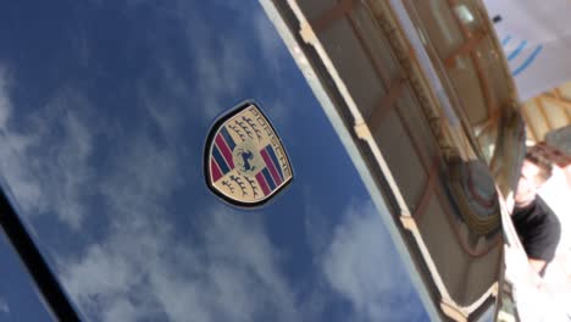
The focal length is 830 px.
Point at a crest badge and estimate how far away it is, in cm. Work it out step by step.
Pixel: (245, 157)
Edge pixels: (237, 109), (255, 205)
Apparent size = √((255 − 237)² + (205 − 109)²) = 98 px
Real size ≈ 5.5 cm
Depth = focal length × real size / apparent size = 830 × 5.5 / 98 = 46.6 cm
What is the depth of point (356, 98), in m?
0.484
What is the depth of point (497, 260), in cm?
62.2
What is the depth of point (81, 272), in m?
0.420
